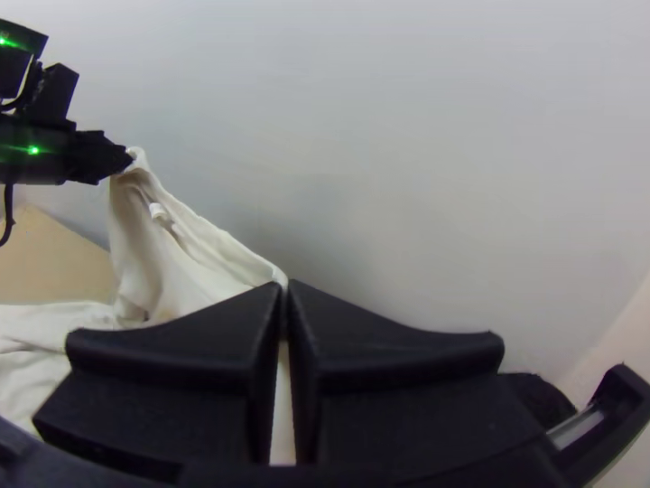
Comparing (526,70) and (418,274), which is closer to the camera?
(526,70)

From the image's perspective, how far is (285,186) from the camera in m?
0.428

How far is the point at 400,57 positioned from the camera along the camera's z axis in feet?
1.042

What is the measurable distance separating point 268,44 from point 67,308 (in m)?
0.521

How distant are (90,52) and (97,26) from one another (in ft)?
0.161

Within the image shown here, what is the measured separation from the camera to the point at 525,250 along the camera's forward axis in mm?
435

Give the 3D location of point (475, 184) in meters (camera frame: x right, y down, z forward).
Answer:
(0.212, -0.076, 0.391)

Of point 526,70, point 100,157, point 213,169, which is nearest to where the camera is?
point 100,157

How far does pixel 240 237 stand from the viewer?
48.1 cm

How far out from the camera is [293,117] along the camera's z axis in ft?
1.230

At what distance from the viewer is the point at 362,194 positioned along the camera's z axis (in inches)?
16.58

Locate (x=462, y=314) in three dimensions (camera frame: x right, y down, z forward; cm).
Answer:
(24.9, 13.0, 51.1)

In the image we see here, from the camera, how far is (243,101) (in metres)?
0.370

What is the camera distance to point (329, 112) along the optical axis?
36.7cm

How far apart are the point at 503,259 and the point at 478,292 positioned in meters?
0.072

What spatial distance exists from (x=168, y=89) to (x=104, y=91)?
0.455 ft

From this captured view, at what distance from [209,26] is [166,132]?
0.174 m

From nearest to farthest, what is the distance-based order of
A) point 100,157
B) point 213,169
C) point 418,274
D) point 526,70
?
point 100,157 → point 526,70 → point 213,169 → point 418,274

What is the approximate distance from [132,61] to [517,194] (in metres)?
0.613

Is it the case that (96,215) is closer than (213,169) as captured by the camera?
No

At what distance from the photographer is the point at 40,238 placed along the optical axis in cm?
46.2

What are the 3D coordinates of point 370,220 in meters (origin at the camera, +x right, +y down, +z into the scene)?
(0.065, -0.032, 0.440)

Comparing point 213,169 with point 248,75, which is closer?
point 248,75
